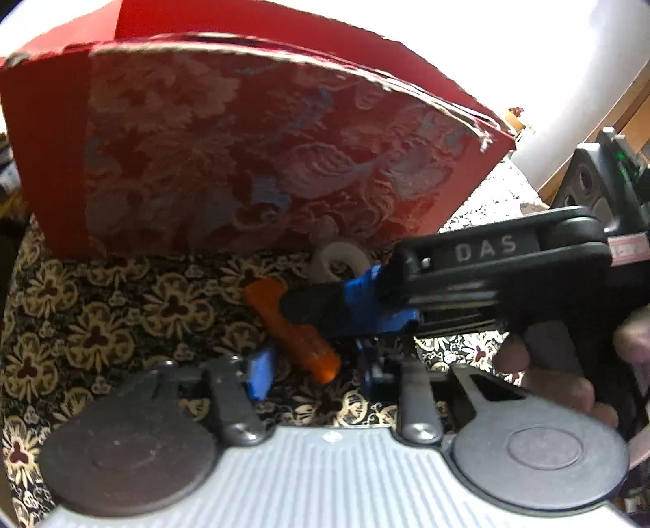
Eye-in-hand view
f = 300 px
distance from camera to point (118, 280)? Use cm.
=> Approximately 14.0 cm
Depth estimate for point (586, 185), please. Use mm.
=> Approximately 110 mm
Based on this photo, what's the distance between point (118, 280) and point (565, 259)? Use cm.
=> Approximately 20.5 cm
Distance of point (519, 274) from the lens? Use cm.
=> Approximately 8.2 cm
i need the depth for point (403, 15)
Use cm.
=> Approximately 48.4 cm
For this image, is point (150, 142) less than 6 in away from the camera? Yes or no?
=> Yes
